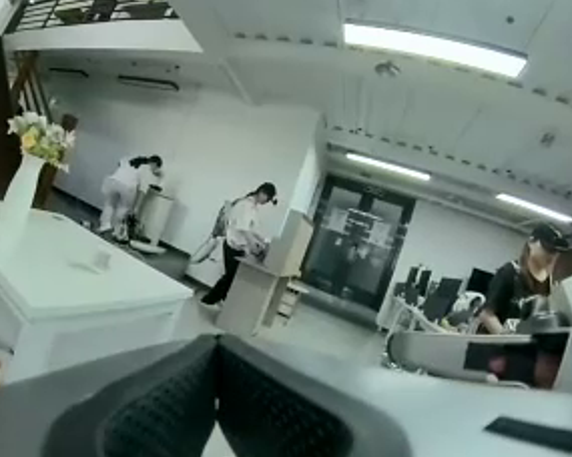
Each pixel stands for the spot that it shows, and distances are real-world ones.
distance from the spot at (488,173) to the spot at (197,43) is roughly 415 cm
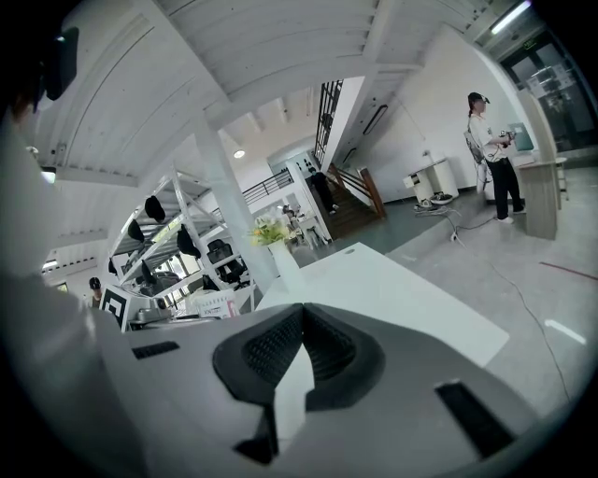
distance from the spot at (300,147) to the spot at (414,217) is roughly 588 cm
